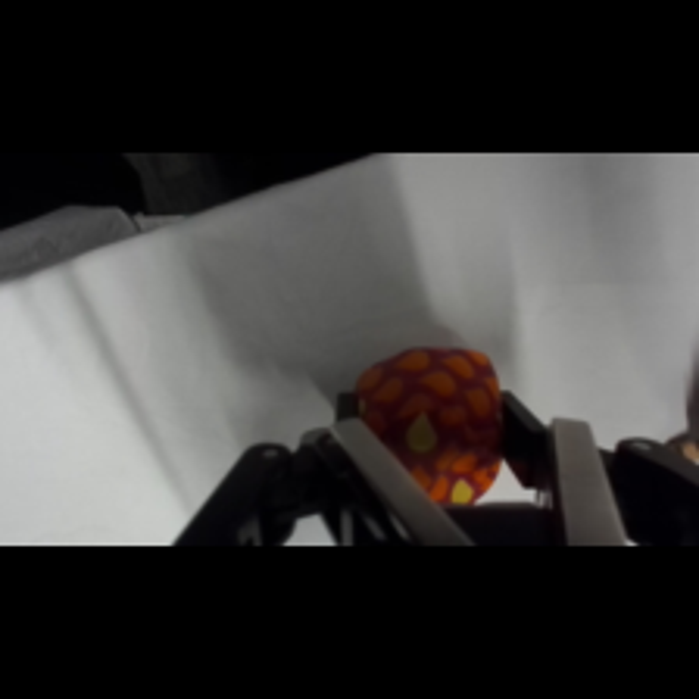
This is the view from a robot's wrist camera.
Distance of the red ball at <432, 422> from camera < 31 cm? yes
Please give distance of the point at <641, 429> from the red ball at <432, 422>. 13.8 cm
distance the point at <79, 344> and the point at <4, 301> 3.3 cm
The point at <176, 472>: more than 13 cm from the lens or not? yes
